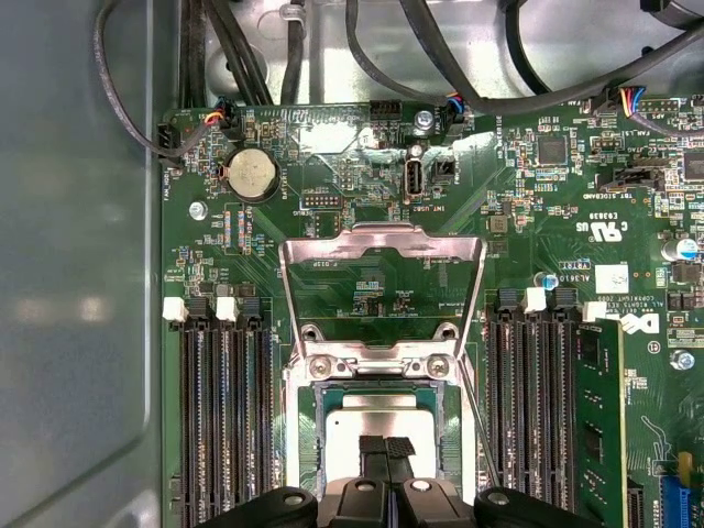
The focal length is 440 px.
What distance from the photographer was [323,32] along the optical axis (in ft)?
0.646

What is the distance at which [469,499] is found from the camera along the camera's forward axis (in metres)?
0.171

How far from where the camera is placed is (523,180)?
177 mm

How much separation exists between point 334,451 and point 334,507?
2.96 inches

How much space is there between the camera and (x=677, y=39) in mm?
159

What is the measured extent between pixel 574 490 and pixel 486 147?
140 millimetres

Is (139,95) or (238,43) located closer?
(139,95)

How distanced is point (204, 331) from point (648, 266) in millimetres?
180

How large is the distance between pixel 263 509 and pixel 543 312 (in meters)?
0.126

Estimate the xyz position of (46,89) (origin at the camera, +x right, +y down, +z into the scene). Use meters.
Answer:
(-0.086, -0.051, 0.121)

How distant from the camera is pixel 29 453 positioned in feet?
0.374

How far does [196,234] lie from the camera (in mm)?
182

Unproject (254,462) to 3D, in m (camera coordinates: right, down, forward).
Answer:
(-0.040, 0.078, 0.176)

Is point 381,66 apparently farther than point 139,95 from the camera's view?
Yes

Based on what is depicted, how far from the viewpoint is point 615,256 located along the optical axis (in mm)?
174

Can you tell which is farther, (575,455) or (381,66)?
(381,66)

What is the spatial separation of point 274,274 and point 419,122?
0.283 ft

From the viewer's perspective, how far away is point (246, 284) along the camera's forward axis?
7.09 inches

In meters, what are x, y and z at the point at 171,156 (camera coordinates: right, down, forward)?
(-0.071, -0.044, 0.169)

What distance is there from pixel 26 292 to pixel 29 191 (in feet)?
0.087

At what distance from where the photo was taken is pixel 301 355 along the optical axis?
169mm
